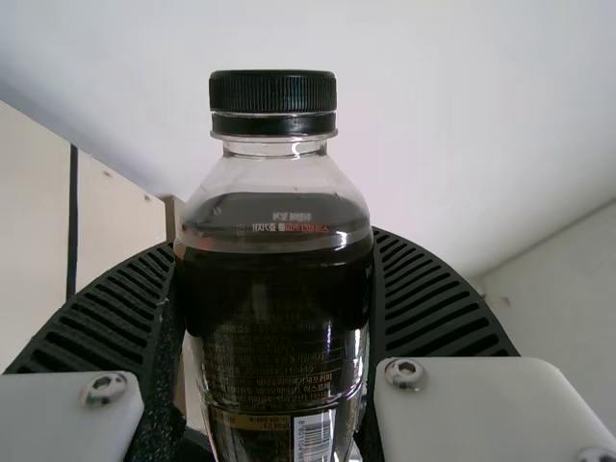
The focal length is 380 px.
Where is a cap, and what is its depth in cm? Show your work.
Position in the image: (253, 103)
Edges: (272, 70), (272, 135)
Size in pixels = 135 - 70 = 65 px
Actual size ~ 1.6 cm
Depth = focal length * actual size / size in pixels = 380 * 1.6 / 65 = 9.4 cm
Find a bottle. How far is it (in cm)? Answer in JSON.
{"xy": [274, 241], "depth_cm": 9.5}
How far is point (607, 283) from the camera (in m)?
1.705
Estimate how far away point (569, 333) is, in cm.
193.2
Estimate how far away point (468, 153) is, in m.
0.959
